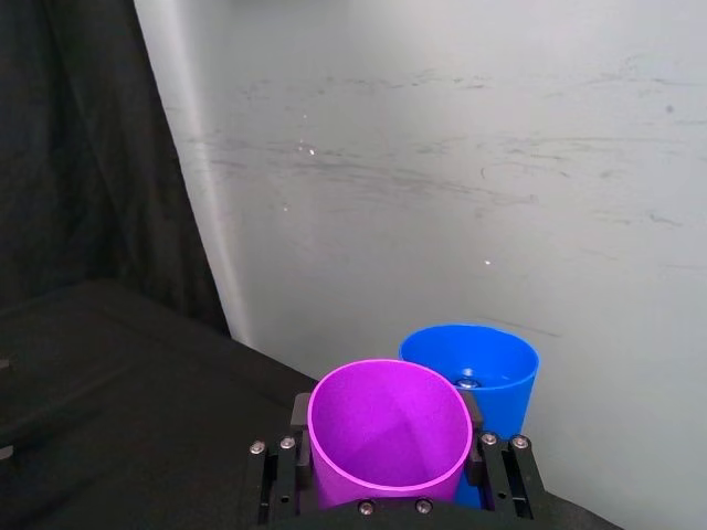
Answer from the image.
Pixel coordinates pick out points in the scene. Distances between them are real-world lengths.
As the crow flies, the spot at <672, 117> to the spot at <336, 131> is 0.442 metres.
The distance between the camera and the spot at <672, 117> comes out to 0.434 metres.
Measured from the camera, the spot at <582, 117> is 0.481 metres away.
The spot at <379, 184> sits 0.685 metres from the camera.
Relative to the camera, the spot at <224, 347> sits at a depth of 0.542 metres.
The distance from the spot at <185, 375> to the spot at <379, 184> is 0.394 metres.
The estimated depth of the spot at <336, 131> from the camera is 0.698 metres.
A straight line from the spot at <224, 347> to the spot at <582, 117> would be 0.498 metres long.
